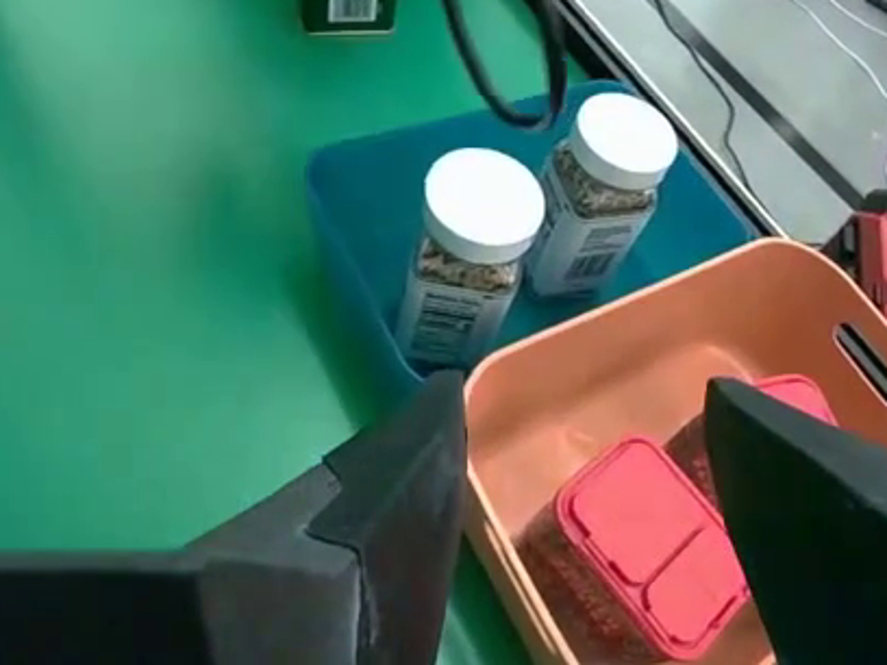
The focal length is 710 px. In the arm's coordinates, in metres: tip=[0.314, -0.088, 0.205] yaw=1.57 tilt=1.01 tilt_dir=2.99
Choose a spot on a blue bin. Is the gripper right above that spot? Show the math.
Blue bin: pixel (368, 170)
Going straight down, the gripper lands at: (427, 641)
Offset right in the image ~ -0.050 m
Offset up in the image ~ 0.186 m
Image right, in the arm's axes = (cos(yaw), sin(yaw)) = (cos(1.57), sin(1.57)) = (0.001, 1.000)
Image up, in the arm's axes = (-sin(yaw), cos(yaw)) = (-1.000, 0.001)
Move = offset right * image right + offset up * image up = -0.050 * (0.001, 1.000) + 0.186 * (-1.000, 0.001) = (-0.186, -0.050) m
Goal = tip + move = (0.314, -0.088) + (-0.186, -0.050) = (0.128, -0.138) m
Distance to move = sqrt((-0.186)**2 + (-0.050)**2) = 0.193 m
Lined up (within 0.02 m)? 0.193 >= 0.02, so no
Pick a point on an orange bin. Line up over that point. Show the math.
Orange bin: pixel (759, 314)
Going straight down, the gripper lands at: (427, 641)
Offset right in the image ~ 0.149 m
Offset up in the image ~ 0.147 m
Image right, in the arm's axes = (cos(yaw), sin(yaw)) = (cos(1.57), sin(1.57)) = (0.001, 1.000)
Image up, in the arm's axes = (-sin(yaw), cos(yaw)) = (-1.000, 0.001)
Move = offset right * image right + offset up * image up = 0.149 * (0.001, 1.000) + 0.147 * (-1.000, 0.001) = (-0.147, 0.149) m
Goal = tip + move = (0.314, -0.088) + (-0.147, 0.149) = (0.167, 0.061) m
Distance to move = sqrt((-0.147)**2 + 0.149**2) = 0.209 m
Lined up before the move (within 0.02 m)? 0.209 >= 0.02, so no
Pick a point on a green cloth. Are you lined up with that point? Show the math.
Green cloth: pixel (92, 377)
Going straight down, the gripper lands at: (427, 641)
Offset right in the image ~ -0.150 m
Offset up in the image ~ 0.093 m
Image right, in the arm's axes = (cos(yaw), sin(yaw)) = (cos(1.57), sin(1.57)) = (0.001, 1.000)
Image up, in the arm's axes = (-sin(yaw), cos(yaw)) = (-1.000, 0.001)
Move = offset right * image right + offset up * image up = -0.150 * (0.001, 1.000) + 0.093 * (-1.000, 0.001) = (-0.093, -0.150) m
Goal = tip + move = (0.314, -0.088) + (-0.093, -0.150) = (0.221, -0.238) m
Distance to move = sqrt((-0.093)**2 + (-0.150)**2) = 0.176 m
Lined up (within 0.02 m)? 0.176 >= 0.02, so no
